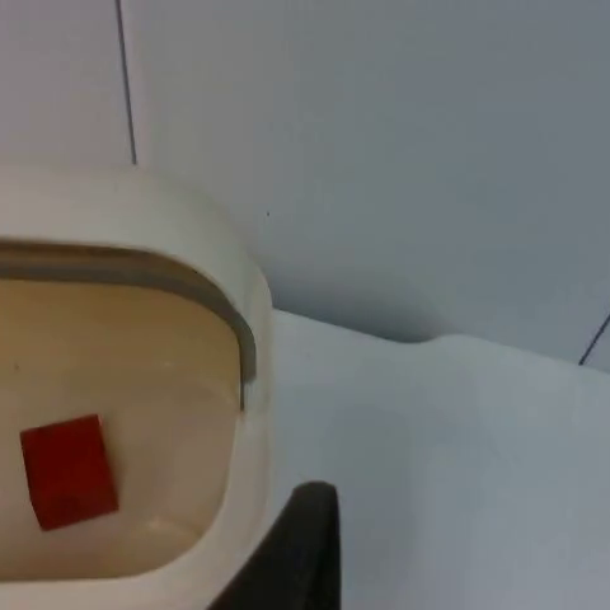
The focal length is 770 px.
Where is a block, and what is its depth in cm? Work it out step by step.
Position in the image: (67, 470)
Opposite edges: (57, 423), (80, 521)
Apparent span = √((80 - 57)² + (521 - 423)²) = 101 px
Actual span ≈ 6.7 cm
Distance = focal length · actual span / apparent span = 770 · 6.7 / 101 = 51.1 cm
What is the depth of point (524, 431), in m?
0.645
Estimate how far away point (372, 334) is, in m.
0.726
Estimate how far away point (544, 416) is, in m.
0.659
